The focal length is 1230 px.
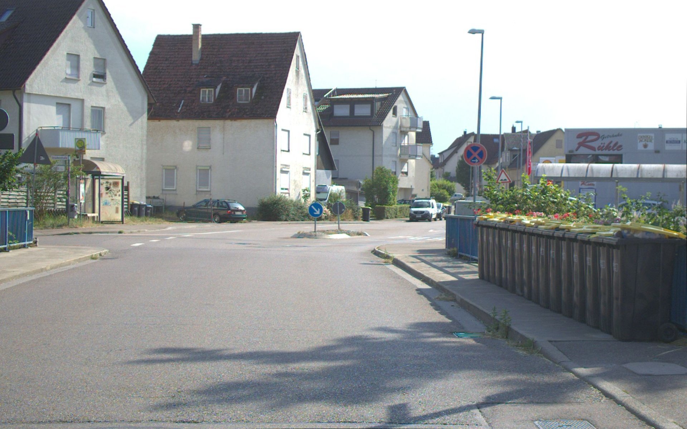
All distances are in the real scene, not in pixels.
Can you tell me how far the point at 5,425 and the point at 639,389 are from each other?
4.95m

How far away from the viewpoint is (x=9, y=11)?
66748 mm

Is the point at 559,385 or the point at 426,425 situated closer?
the point at 426,425

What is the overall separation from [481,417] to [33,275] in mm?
14155

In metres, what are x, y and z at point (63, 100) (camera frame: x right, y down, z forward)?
(-14.13, -5.56, 62.39)

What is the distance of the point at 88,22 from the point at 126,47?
300cm

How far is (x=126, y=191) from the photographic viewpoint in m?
54.3

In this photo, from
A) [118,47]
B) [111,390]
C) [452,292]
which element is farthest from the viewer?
[118,47]

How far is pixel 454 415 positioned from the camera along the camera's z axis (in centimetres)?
883

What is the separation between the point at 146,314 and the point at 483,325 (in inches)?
165

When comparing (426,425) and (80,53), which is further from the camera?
(80,53)

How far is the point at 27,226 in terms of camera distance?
2949 cm

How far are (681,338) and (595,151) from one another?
44171 mm

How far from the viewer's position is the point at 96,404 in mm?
8971

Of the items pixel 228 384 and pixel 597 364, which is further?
pixel 597 364

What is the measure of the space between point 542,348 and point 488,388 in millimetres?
2239

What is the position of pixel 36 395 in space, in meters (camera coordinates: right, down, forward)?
(-2.32, 1.40, 9.33)

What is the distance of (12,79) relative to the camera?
201 feet

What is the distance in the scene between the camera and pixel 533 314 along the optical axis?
15.3 m

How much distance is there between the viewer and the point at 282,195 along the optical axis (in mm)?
77929

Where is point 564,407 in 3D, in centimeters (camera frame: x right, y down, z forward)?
(167, 147, 918)

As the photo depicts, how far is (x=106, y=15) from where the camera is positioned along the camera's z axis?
213 ft

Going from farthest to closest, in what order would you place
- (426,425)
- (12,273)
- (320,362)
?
1. (12,273)
2. (320,362)
3. (426,425)
